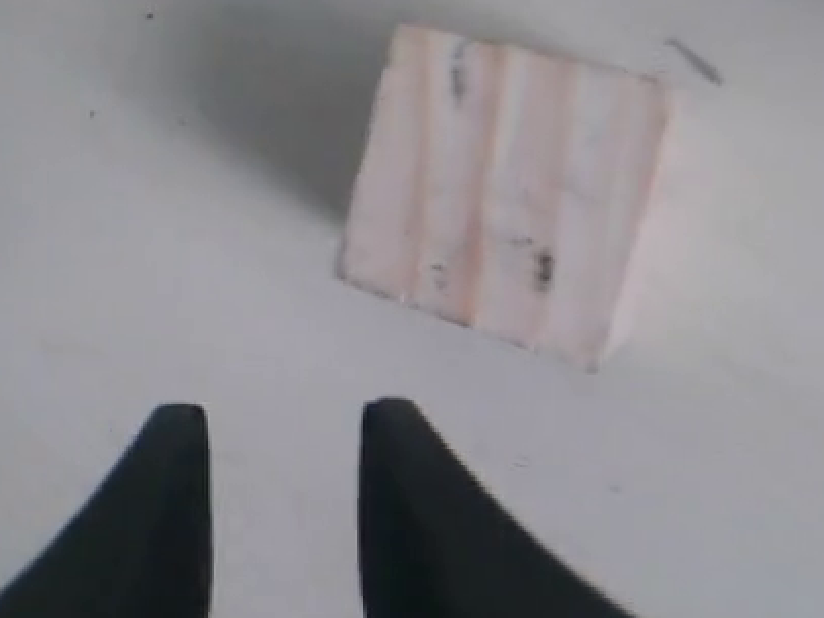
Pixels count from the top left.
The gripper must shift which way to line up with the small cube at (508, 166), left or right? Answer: Right.
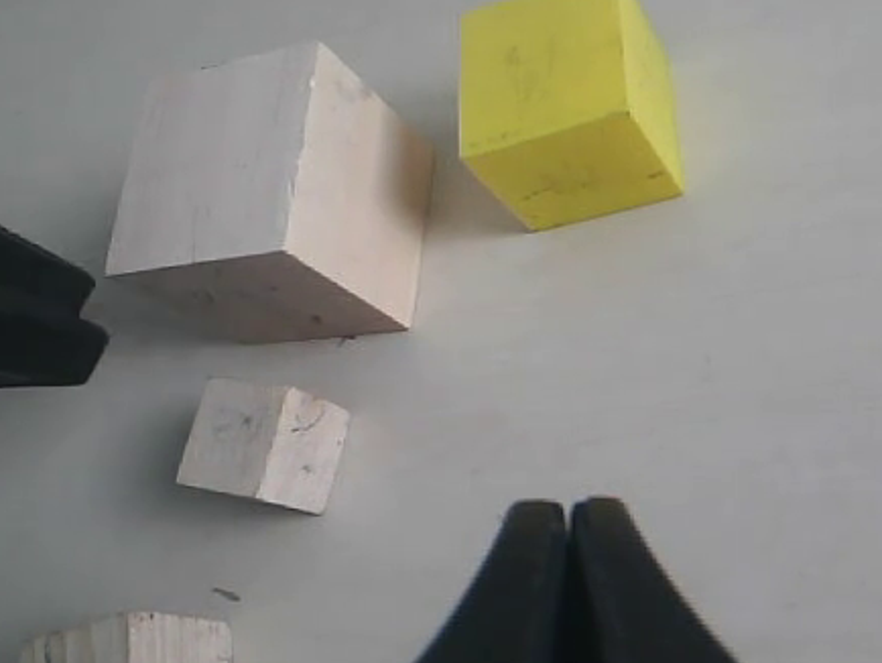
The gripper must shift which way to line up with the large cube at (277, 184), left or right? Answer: Left.
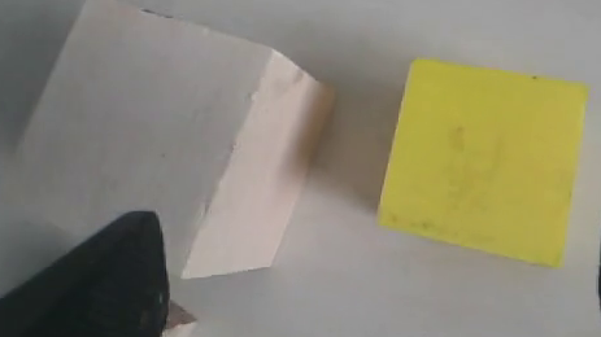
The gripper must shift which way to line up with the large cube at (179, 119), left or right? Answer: Left.
